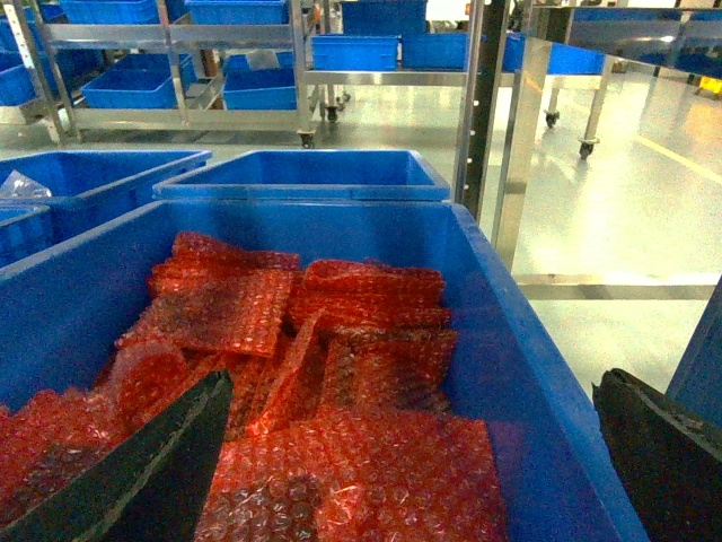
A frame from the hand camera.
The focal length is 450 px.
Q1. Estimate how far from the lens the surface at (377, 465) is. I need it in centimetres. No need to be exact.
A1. Estimated at 23 centimetres.

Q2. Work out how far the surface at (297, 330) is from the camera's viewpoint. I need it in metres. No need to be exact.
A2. That's 0.40 metres.

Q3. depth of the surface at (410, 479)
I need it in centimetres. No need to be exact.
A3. The surface at (410, 479) sits about 22 centimetres away.

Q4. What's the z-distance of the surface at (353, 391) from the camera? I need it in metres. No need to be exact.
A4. Estimated at 0.34 metres.

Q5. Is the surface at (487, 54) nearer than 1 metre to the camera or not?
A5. yes

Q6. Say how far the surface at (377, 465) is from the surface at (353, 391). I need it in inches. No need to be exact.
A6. Looks like 5 inches.

